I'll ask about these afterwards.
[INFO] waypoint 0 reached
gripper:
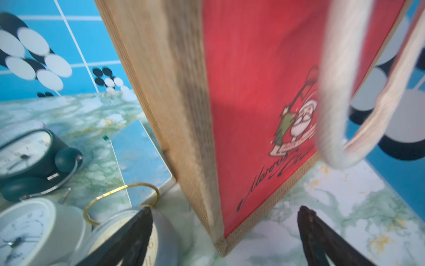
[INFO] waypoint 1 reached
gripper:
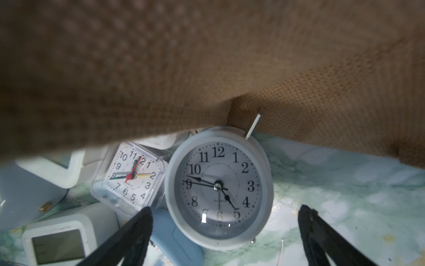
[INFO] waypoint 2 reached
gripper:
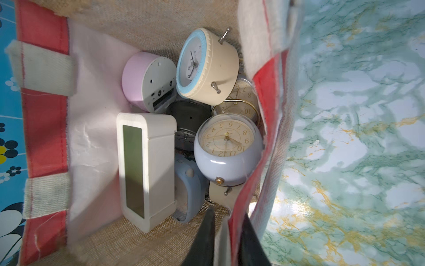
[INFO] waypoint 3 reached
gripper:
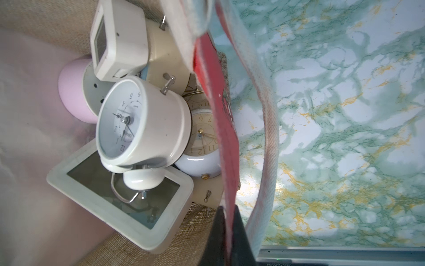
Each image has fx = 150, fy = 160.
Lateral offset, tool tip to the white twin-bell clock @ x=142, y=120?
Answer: 6.3 centimetres left, approximately.
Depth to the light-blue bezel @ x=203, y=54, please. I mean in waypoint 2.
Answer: I'd estimate 16.7 centimetres.
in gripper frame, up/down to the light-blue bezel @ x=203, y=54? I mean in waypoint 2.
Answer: You need 8.5 centimetres up.
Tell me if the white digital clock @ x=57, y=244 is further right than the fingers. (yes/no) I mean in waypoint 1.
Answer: No.
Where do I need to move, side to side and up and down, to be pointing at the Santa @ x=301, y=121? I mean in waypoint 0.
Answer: Translate 7.3 centimetres right and 3.5 centimetres up.
